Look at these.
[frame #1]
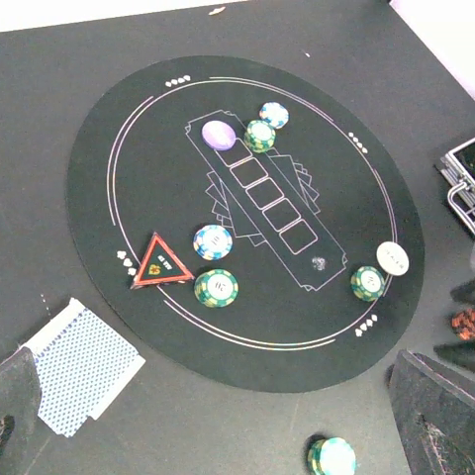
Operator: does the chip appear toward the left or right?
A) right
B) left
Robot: A)
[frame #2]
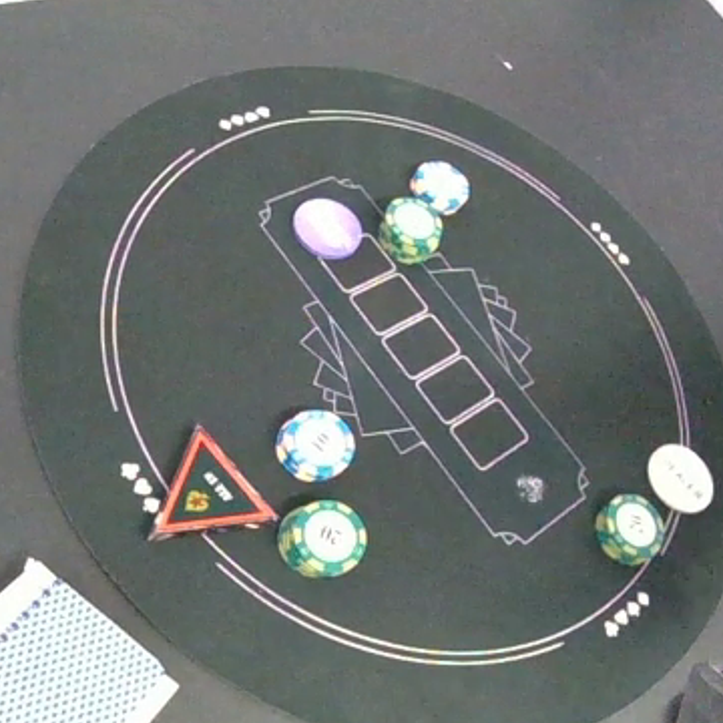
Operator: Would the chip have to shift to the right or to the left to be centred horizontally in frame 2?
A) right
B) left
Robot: B)
